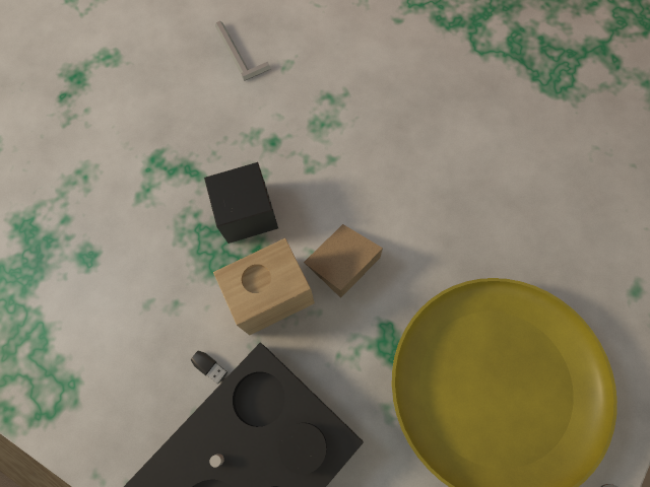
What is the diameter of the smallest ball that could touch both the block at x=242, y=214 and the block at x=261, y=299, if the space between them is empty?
approximately 3.0 centimeters
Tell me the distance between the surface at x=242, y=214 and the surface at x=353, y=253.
approximately 9.7 centimeters
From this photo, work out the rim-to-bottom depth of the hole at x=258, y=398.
approximately 1.0 centimeters
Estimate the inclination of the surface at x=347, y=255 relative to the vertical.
approximately 56 degrees
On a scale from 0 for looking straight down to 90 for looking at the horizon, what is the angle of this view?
approximately 17 degrees
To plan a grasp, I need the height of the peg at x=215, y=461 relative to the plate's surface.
approximately 1.1 centimeters
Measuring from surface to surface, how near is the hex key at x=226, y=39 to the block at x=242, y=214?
approximately 11.1 centimeters
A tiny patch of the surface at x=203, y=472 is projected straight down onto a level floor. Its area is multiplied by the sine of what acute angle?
approximately 90 degrees
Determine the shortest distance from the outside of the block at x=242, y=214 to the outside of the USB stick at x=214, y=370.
approximately 9.5 centimeters
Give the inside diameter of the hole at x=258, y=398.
approximately 4.0 centimeters
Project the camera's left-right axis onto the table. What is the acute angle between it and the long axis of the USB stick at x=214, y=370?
approximately 37 degrees
